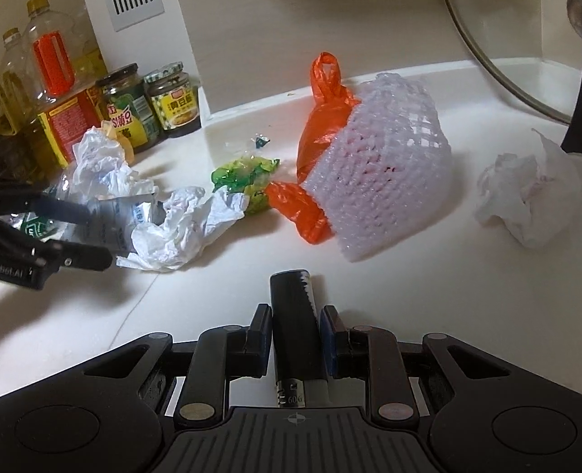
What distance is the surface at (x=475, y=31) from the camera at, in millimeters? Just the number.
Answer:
302
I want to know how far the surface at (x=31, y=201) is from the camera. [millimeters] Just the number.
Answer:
229
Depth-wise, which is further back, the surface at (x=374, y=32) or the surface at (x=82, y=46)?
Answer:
surface at (x=82, y=46)
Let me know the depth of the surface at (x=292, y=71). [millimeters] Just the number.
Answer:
297
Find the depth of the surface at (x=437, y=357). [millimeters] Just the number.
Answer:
74
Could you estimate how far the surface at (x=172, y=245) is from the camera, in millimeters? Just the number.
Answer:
213
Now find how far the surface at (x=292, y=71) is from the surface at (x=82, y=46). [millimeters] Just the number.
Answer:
335
